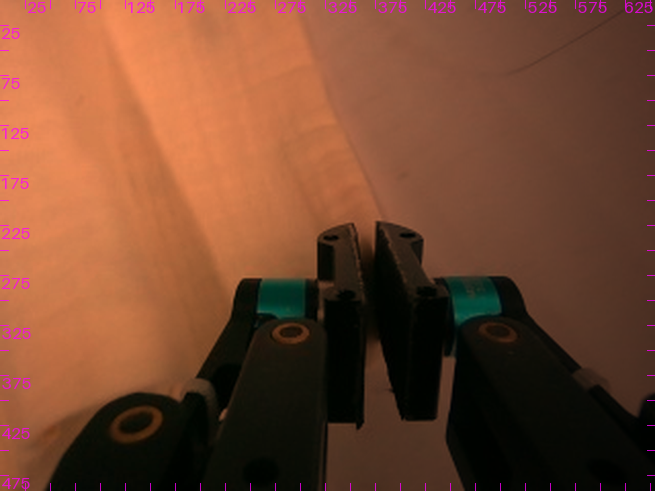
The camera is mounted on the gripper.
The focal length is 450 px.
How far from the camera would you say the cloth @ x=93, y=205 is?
11.5 cm.

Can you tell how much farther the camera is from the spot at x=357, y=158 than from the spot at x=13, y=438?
3.3 cm.

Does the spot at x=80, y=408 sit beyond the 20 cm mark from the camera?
No.

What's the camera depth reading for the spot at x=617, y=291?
11.7 cm.

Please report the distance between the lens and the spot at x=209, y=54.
13.6 cm.

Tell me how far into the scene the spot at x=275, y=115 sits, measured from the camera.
12.4 cm.

